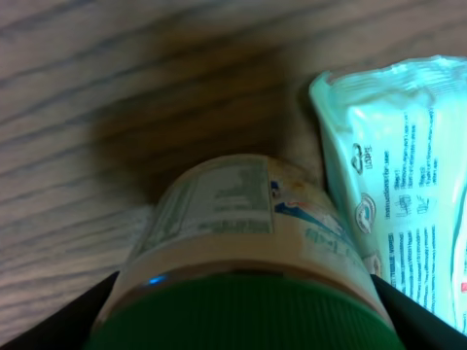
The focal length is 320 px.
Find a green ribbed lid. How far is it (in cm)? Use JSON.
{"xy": [223, 311], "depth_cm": 5.2}
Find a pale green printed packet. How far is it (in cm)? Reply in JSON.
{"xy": [437, 122], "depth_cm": 9.7}
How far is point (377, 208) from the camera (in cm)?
10.5
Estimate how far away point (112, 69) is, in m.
0.096
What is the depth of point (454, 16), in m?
0.101
